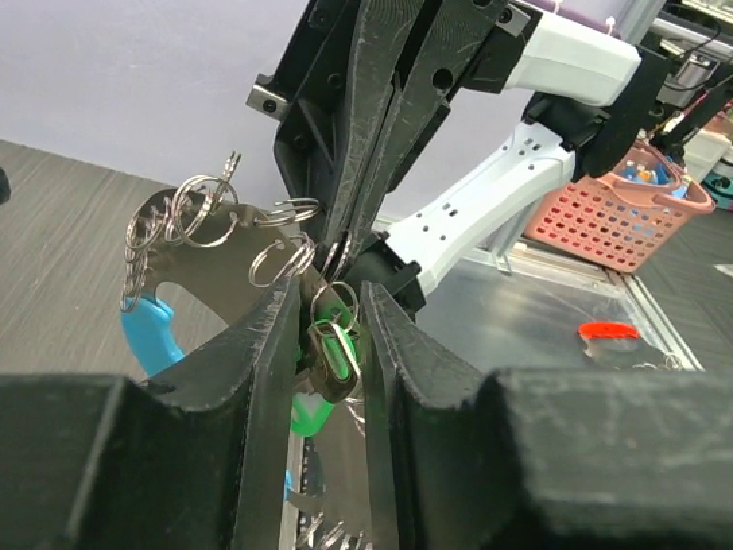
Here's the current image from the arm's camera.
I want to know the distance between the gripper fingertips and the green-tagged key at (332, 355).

2.9 cm.

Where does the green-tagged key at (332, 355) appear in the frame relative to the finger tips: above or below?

Below.

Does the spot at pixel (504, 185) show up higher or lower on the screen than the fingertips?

Higher.

